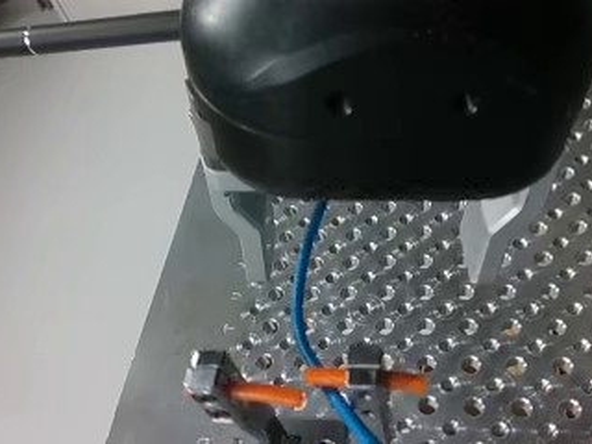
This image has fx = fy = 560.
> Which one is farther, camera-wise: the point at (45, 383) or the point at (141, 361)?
Of the point at (45, 383) and the point at (141, 361), the one with the larger depth is the point at (45, 383).
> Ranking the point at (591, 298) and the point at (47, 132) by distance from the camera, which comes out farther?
Between the point at (591, 298) and the point at (47, 132), the object deeper in the scene is the point at (47, 132).
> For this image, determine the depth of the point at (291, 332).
The camera's distance to the point at (291, 332) comes out to 28.9 cm.
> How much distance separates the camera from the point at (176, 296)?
The depth of the point at (176, 296) is 32.0 cm.
